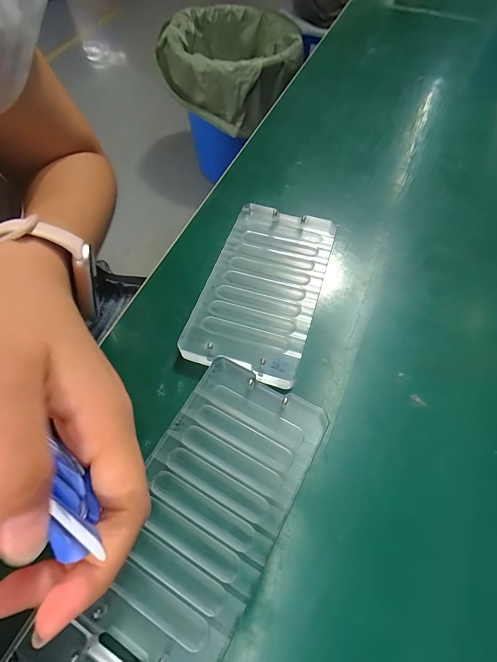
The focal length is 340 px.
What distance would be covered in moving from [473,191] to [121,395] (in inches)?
11.43

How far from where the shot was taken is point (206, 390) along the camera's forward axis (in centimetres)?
17.7

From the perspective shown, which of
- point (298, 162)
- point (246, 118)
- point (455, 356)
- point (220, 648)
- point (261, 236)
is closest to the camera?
point (220, 648)

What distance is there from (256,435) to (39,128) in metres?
0.255

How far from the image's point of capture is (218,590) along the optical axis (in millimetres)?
137

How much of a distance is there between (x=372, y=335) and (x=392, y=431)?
57mm

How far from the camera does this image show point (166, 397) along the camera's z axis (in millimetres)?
188

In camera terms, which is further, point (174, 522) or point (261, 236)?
point (261, 236)

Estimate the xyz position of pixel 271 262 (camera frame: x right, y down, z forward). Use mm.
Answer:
(15, -45, 222)

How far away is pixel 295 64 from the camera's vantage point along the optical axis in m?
0.954

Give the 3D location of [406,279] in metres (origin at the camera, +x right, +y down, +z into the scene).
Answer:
(0.104, -0.034, 0.224)

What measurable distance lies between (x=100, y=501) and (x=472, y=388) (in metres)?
0.190

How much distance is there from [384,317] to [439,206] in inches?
4.67

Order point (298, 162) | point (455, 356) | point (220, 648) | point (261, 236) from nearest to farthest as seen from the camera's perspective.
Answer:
point (220, 648)
point (455, 356)
point (261, 236)
point (298, 162)

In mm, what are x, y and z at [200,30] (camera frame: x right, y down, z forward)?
(-153, -956, 1081)

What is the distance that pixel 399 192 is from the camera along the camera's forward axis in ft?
0.890

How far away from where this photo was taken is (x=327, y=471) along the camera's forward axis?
0.168 meters

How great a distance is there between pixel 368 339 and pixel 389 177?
0.511ft

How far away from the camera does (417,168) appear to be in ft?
0.934

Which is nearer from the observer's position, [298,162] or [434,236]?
[434,236]

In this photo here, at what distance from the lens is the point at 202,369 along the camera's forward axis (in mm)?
197

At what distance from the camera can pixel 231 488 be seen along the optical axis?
155 mm

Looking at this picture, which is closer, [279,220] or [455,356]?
[455,356]
